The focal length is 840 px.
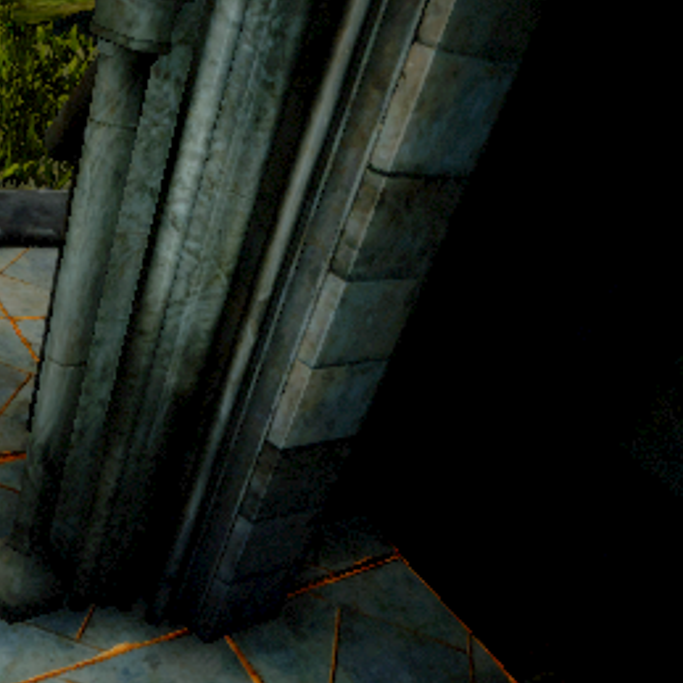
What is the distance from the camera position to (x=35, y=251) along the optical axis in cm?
528

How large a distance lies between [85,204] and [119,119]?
258mm

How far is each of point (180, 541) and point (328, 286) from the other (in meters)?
1.11

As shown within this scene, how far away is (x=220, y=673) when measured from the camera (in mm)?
3042

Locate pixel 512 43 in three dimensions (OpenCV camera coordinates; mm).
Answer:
(422, -767, 2306)

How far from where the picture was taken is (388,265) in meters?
2.51

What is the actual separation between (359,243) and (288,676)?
1.73m

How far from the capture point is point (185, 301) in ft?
8.15

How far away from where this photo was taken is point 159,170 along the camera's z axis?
234 centimetres

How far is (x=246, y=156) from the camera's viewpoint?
7.56 ft

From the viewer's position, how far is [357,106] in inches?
88.5

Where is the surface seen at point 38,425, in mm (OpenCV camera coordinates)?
(-996, 277, 2622)

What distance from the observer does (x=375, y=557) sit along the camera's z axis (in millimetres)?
3876

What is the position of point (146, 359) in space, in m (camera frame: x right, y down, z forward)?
(-0.61, 0.06, 2.53)

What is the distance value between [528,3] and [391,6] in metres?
0.37

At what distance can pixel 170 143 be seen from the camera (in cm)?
231
